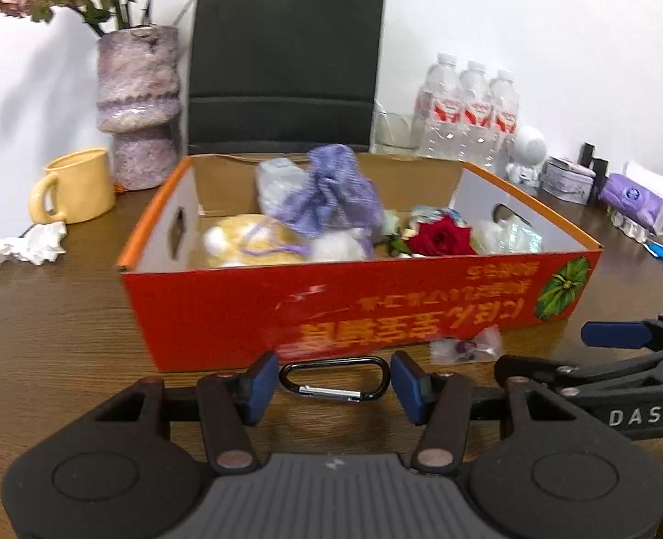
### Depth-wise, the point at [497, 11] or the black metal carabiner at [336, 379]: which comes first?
The black metal carabiner at [336, 379].

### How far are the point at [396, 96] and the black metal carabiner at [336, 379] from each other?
51.2 centimetres.

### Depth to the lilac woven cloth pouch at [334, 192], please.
19.8 centimetres.

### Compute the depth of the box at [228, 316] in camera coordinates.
16.0 centimetres.

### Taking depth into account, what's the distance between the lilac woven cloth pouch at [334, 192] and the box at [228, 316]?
9.3 centimetres.

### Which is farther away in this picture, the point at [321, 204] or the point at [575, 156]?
The point at [575, 156].

